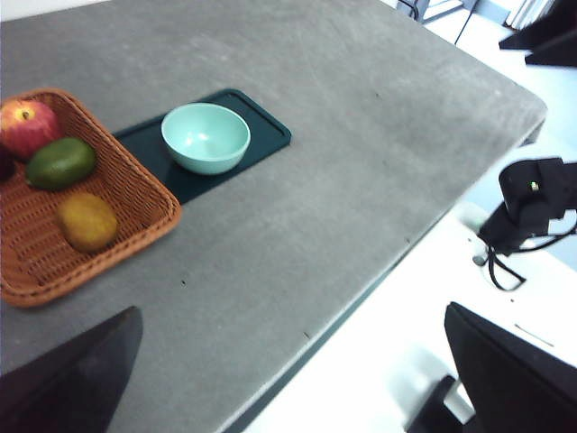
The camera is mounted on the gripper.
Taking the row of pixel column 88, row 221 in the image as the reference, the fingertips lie below it.
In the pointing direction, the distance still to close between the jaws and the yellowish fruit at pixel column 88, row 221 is 31 centimetres.
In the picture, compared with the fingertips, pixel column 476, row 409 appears lower.
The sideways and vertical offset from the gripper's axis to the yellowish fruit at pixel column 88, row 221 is 23 centimetres left and 9 centimetres down.
